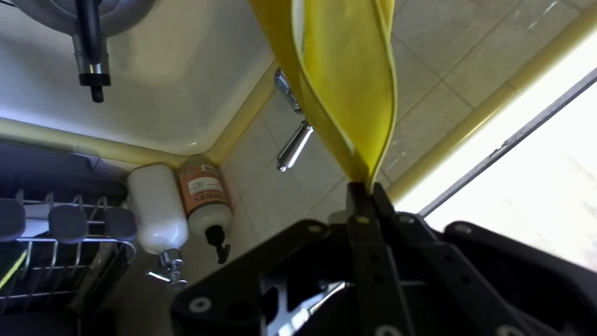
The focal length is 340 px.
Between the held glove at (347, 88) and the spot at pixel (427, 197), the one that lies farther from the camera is the spot at pixel (427, 197).
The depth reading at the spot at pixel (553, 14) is 29.5 centimeters.
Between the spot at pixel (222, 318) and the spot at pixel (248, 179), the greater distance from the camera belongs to the spot at pixel (248, 179).
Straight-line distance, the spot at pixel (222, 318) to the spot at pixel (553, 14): 36.0 centimeters.
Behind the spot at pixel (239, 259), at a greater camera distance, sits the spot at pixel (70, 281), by 48.6 centimeters.
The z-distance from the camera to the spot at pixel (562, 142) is 41.7 centimeters.
